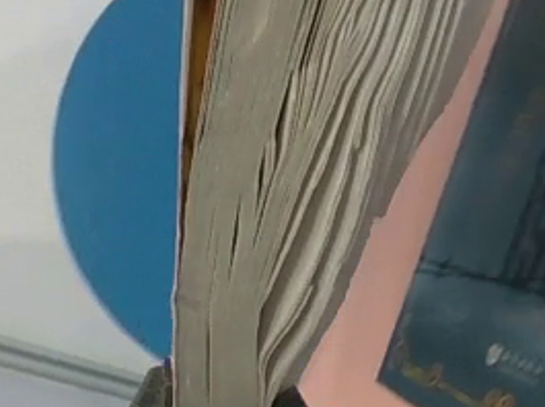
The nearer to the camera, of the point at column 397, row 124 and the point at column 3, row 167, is the point at column 397, row 124.
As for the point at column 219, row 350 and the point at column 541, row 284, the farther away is the point at column 541, row 284.
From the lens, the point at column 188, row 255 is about 0.113 meters away.
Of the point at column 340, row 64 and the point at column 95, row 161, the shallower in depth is the point at column 340, row 64.
